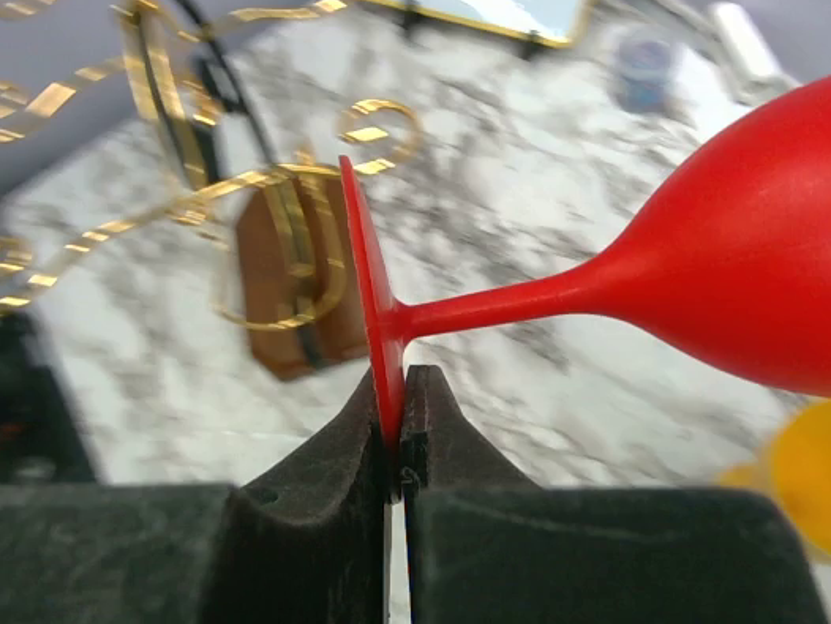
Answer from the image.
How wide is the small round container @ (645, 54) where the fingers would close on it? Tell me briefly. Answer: Maybe 0.052 m.
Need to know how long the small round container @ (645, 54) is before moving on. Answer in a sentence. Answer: I make the small round container @ (645, 54) about 0.081 m.
